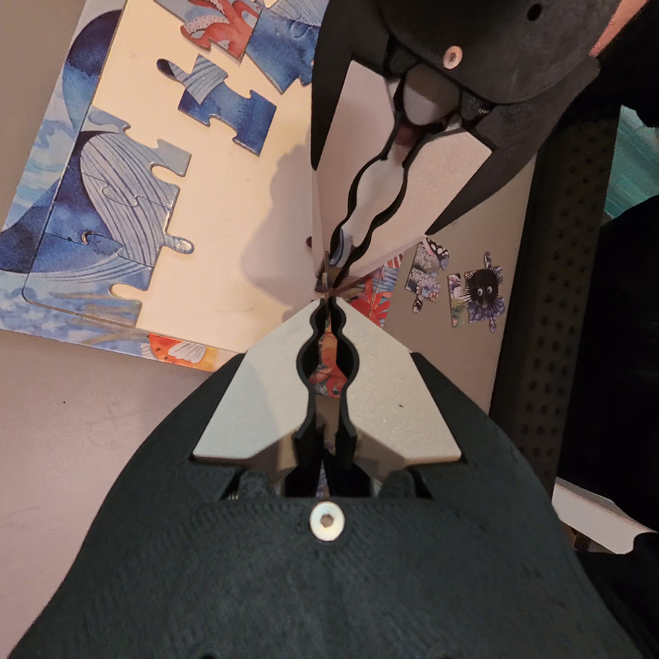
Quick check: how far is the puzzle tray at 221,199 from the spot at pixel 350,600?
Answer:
Approximately 18.4 centimeters.
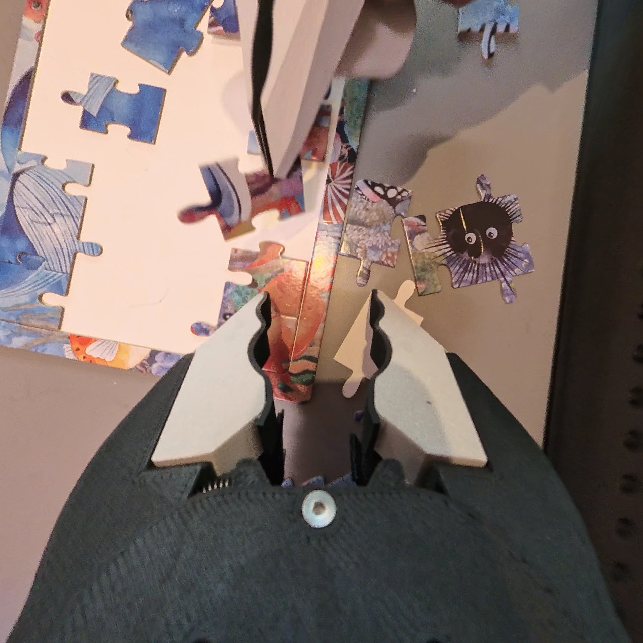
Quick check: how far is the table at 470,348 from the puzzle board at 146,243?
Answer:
Approximately 20.3 centimeters.
